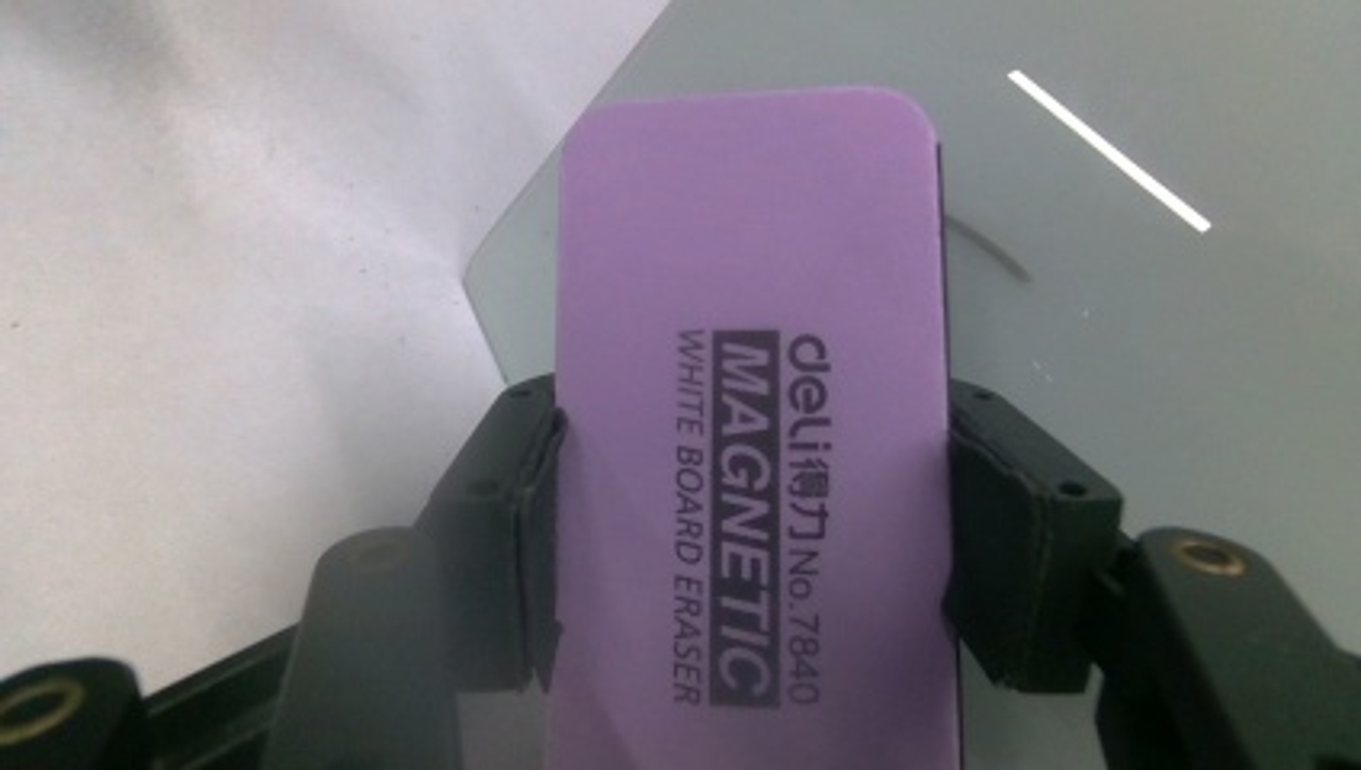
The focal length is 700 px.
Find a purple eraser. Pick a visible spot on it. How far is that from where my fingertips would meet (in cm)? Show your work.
Where the fingertips would meet: pixel (734, 425), depth ≈ 11.2 cm
Purple eraser: pixel (759, 646), depth ≈ 7.3 cm
Ahead = object depth − fingertip depth = 7.3 − 11.2 = -3.9 cm
Right of the fingertips ≈ 0.0 cm
Down from the fingertips ≈ 2.1 cm
Distance = √(ahead² + right² + down²) = √((-3.9)² + 0.0² + 2.1²) = 4.4 cm
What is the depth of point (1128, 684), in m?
0.06
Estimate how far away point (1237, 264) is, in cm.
8.9
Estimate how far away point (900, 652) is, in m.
0.07
